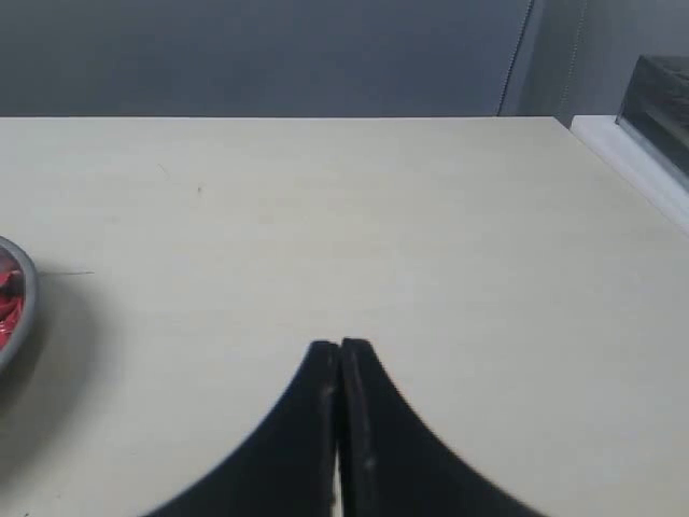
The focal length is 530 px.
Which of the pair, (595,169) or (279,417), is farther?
(595,169)

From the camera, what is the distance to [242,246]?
17.38 inches

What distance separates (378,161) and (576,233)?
0.693 ft

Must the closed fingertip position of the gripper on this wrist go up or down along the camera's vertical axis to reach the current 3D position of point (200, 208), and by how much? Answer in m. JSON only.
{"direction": "up", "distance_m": 0.057}

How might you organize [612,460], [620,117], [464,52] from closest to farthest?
[612,460]
[620,117]
[464,52]

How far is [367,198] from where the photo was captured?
51.1cm

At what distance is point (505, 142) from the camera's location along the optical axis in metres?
0.62

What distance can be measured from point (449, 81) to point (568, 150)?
414mm

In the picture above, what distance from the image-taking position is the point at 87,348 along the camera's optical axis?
34.6 cm

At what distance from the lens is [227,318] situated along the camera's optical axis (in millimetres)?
373

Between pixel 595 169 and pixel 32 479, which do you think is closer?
pixel 32 479

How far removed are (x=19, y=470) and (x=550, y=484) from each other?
27.8cm

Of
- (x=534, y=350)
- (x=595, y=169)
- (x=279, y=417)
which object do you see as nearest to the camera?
(x=279, y=417)

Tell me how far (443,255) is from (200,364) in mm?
212

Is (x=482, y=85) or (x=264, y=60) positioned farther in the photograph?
(x=482, y=85)

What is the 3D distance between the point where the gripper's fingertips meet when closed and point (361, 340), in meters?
0.24

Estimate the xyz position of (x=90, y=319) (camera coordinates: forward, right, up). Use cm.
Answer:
(36.7, -17.3, -5.7)

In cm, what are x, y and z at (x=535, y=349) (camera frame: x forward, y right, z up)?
(36.2, 13.1, -7.7)

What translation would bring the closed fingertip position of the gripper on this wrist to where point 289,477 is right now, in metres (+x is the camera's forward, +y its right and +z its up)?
(-0.054, -0.006, 0.002)

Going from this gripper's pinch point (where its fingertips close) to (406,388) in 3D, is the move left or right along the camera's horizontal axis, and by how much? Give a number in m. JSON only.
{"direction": "right", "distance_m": 0.040}

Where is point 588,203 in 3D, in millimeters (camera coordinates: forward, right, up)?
(519, 239, 32)

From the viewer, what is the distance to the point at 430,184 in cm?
53.8

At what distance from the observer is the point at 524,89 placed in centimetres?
102.8

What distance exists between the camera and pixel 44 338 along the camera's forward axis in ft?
1.15

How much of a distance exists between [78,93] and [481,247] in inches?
28.19

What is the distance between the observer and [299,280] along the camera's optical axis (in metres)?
0.41

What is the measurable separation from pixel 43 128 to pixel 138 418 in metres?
0.43
